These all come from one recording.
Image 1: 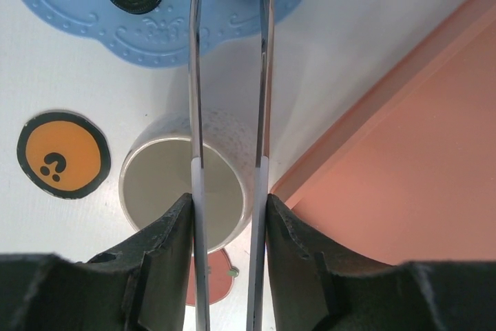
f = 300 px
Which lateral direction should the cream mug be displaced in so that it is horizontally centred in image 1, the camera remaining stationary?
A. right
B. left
A

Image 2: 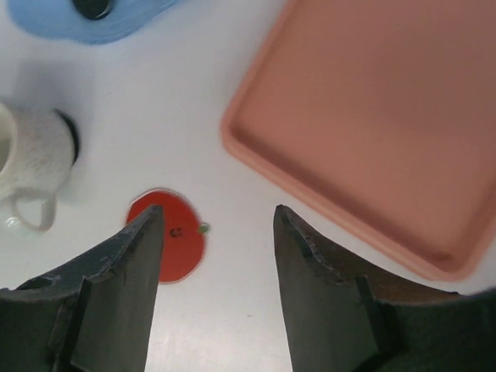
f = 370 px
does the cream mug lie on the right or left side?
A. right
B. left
B

